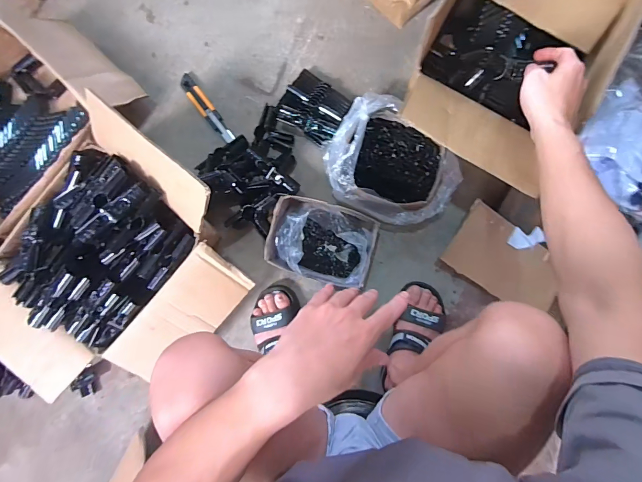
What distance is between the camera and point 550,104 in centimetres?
44.7

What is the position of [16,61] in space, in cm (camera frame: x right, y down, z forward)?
(-64.2, -37.9, 74.8)

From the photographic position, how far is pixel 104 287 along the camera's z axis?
652 mm

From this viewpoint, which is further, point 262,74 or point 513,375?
point 262,74

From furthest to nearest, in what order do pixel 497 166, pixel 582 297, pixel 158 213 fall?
pixel 158 213 > pixel 497 166 > pixel 582 297

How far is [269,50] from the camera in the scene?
79.5cm

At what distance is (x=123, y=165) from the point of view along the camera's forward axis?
626mm

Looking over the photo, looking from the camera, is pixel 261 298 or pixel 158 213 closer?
pixel 158 213

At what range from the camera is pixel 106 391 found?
32.99 inches

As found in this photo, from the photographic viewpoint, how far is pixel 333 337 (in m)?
0.331

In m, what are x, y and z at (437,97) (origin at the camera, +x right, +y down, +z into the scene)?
(0.200, -0.246, 0.607)

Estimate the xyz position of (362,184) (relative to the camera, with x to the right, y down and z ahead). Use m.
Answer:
(0.089, -0.121, 0.759)

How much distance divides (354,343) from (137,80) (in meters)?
0.805

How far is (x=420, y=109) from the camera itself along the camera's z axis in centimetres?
58.7

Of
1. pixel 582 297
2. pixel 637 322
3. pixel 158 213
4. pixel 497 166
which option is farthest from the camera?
pixel 158 213

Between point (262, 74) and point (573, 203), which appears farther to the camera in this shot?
point (262, 74)

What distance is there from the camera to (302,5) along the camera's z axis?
78.0 cm

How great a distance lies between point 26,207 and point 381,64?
782 millimetres

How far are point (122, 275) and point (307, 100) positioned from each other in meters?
0.503

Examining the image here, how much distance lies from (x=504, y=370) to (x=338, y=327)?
18.4cm

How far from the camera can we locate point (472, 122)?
60.1cm

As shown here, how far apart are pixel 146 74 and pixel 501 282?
92.0 cm

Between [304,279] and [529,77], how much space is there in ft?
1.785
